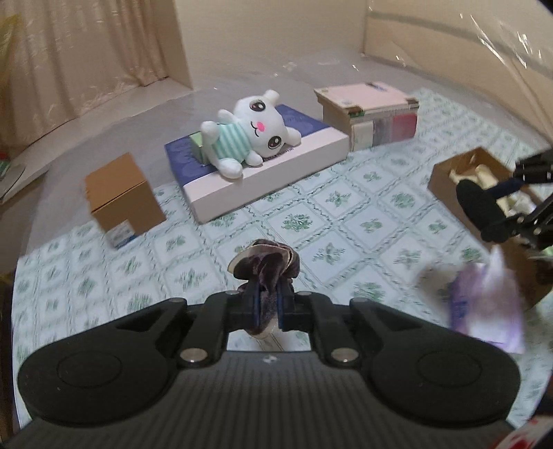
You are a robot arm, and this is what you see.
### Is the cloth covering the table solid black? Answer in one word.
No

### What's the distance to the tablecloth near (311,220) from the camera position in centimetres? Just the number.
44.6

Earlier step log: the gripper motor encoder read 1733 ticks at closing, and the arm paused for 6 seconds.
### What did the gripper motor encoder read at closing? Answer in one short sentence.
The gripper motor encoder read 1733 ticks at closing.

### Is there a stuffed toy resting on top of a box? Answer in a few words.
Yes, there is.

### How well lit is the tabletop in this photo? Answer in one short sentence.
The tabletop is brightly and fairly evenly lit.

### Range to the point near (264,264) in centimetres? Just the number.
15.9

